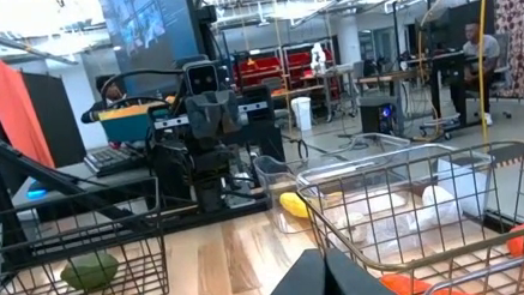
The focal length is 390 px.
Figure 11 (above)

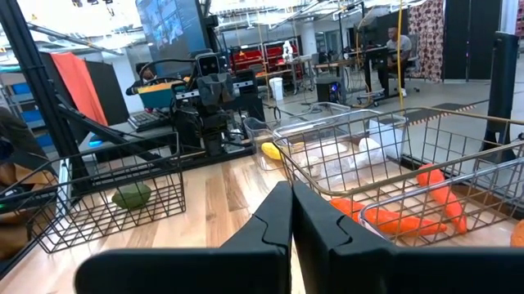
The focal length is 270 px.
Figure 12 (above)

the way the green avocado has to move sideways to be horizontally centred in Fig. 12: right.
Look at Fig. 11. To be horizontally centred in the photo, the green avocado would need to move right.
